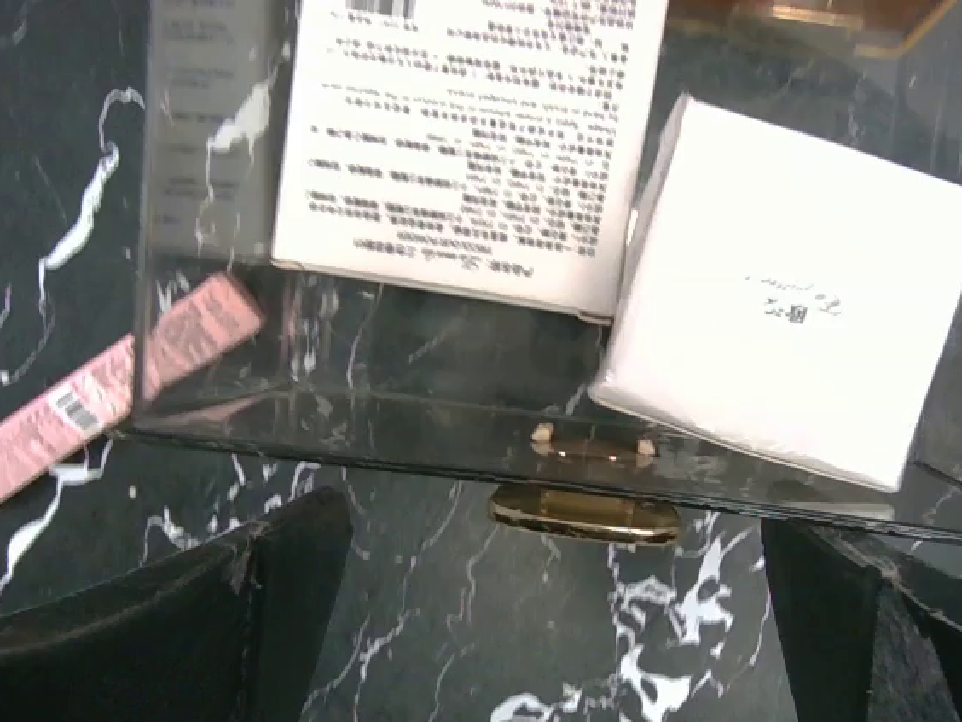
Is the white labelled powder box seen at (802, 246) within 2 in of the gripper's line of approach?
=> nope
